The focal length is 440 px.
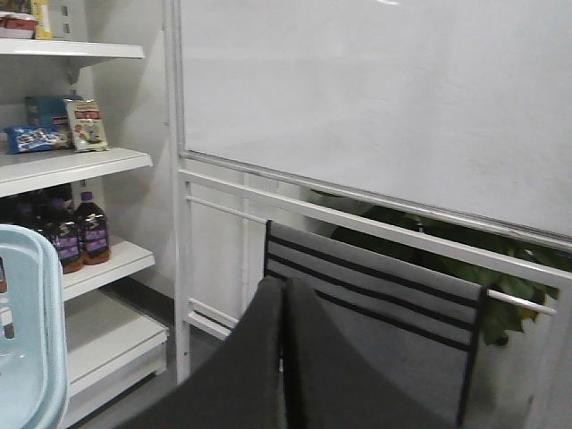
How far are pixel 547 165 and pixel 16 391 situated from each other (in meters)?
0.624

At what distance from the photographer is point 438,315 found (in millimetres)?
717

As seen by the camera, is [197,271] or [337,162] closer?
[337,162]

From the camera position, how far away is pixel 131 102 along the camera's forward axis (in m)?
1.555

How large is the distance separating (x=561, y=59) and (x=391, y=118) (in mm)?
225

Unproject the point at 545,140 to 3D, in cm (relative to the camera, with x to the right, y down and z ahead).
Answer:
(33.1, -7.6, 56.1)

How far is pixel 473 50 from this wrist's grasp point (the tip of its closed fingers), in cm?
57.7

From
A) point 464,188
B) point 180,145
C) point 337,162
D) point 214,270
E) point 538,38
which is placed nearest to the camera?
point 538,38

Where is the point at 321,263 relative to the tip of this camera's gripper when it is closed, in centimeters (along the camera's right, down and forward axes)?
(6.8, 8.3, 68.1)

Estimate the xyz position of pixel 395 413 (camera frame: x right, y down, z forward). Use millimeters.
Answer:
(15, 29, 62)

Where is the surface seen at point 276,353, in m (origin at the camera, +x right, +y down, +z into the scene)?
(-0.001, 0.028, 0.081)

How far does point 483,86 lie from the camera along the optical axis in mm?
638

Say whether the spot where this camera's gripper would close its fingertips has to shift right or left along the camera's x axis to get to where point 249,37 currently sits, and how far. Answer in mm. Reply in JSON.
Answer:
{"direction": "left", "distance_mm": 60}

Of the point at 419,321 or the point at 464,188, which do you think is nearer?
the point at 464,188

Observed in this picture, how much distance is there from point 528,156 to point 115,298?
55.16 inches

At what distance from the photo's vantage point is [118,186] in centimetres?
172.0

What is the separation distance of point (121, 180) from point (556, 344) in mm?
1488

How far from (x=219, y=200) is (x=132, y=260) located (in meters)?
0.314

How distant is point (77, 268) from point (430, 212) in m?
0.971

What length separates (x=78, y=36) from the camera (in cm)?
157.2

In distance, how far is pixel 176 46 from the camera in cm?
89.9

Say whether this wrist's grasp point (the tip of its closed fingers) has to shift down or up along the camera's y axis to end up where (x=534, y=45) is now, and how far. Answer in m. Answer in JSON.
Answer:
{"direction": "up", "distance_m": 0.222}

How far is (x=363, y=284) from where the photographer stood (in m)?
0.758

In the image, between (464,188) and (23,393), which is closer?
(23,393)

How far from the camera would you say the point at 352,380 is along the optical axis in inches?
2.81

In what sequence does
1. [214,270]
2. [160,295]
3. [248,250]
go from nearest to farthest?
[248,250] → [214,270] → [160,295]

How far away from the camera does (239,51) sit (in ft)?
2.663
